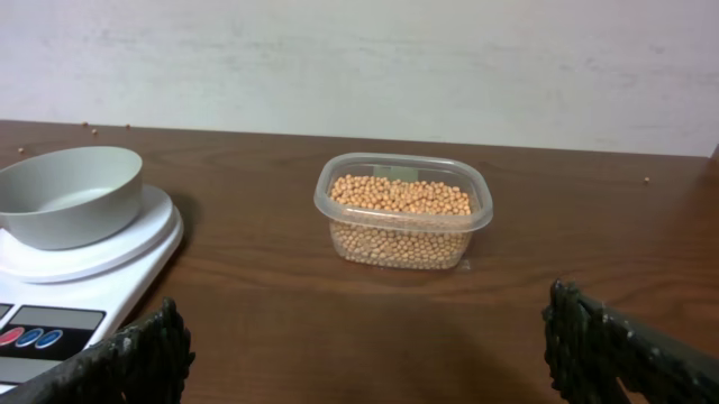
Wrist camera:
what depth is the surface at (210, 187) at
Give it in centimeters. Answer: Approx. 46.4 centimeters.
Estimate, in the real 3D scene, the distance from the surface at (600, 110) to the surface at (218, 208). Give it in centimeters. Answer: Approx. 57.4 centimeters.
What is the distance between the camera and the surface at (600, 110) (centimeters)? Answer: Approx. 55.9 centimeters.
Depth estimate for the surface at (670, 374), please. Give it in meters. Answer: Approx. 0.058 meters.
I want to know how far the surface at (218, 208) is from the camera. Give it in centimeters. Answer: Approx. 42.5 centimeters.
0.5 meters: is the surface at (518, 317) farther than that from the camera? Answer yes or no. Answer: No.
